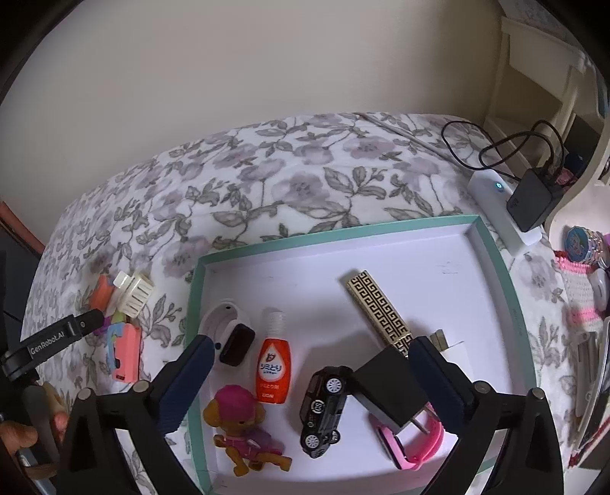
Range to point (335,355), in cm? 18.4 cm
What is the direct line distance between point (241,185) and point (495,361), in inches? 14.3 in
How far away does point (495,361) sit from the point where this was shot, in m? 0.153 m
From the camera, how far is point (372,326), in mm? 191 mm
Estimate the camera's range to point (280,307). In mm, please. 210 mm
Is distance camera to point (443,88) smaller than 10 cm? nope
